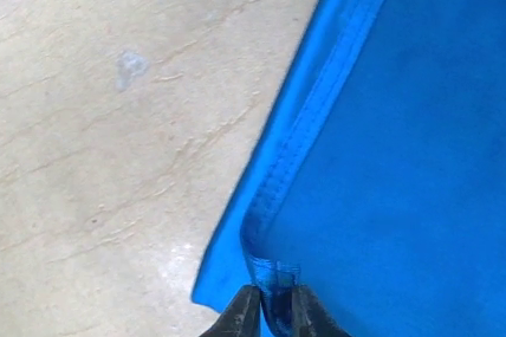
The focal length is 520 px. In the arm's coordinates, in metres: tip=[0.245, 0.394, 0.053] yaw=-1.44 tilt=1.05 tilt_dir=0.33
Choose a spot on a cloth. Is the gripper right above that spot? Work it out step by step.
Cloth: at (505, 187)
Going straight down, the gripper lands at: (282, 295)
Error right in the image ≈ 0.067 m
Error up in the image ≈ 0.036 m
Image right, in the arm's axes = (cos(yaw), sin(yaw)) = (cos(-1.44), sin(-1.44)) = (0.130, -0.991)
Image up, in the arm's axes = (-sin(yaw), cos(yaw)) = (0.991, 0.130)
Move = error right · image right + error up · image up = 0.067 · (0.130, -0.991) + 0.036 · (0.991, 0.130) = (0.044, -0.062) m
Goal = tip + move = (0.245, 0.394) + (0.044, -0.062) = (0.289, 0.332) m
Distance to move = √(0.044² + (-0.062)²) = 0.076 m
Lined up (within 0.02 m)? 0.076 ≥ 0.02, so no
